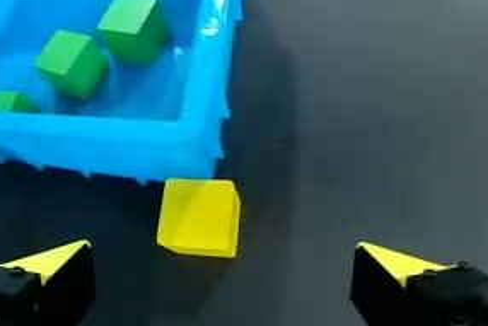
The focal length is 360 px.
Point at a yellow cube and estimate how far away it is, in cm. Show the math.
Position in the image: (198, 215)
Edge pixels: (160, 214), (237, 220)
Size in the image = sqrt((237 - 160)^2 + (220 - 214)^2) = 77 px
True size ≈ 3.2 cm
Distance = focal length * true size / size in the image = 360 * 3.2 / 77 = 15.0 cm
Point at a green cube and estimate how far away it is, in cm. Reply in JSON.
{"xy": [74, 65], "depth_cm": 19.3}
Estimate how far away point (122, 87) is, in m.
0.216
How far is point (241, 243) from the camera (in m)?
0.167
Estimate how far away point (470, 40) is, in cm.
20.5
